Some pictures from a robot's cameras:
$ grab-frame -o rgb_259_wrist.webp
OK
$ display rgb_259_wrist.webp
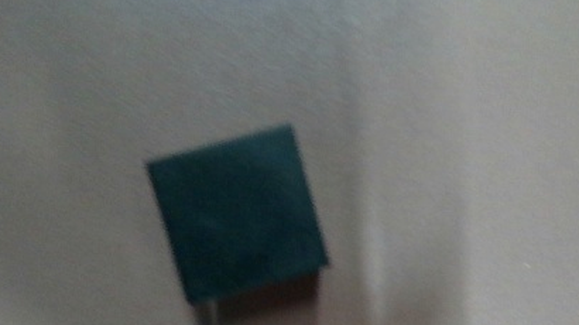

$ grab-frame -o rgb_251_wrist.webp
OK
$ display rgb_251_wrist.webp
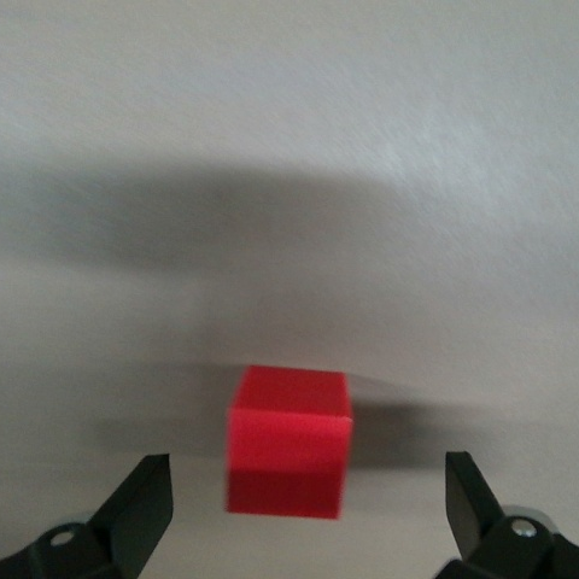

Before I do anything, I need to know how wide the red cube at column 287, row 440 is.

34 millimetres.

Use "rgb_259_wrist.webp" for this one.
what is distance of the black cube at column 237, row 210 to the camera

114 millimetres.

